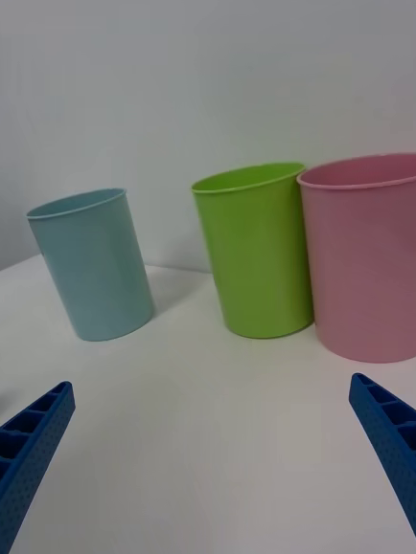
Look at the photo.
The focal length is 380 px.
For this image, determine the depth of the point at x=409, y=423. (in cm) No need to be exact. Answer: 12 centimeters
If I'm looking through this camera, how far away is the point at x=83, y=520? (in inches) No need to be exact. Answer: 13 inches
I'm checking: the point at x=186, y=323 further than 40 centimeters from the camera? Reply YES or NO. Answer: YES
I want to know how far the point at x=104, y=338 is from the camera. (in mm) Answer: 618 millimeters
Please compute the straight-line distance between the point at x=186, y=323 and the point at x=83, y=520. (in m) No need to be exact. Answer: 0.33 meters
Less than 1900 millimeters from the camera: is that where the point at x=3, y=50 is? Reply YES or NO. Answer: YES
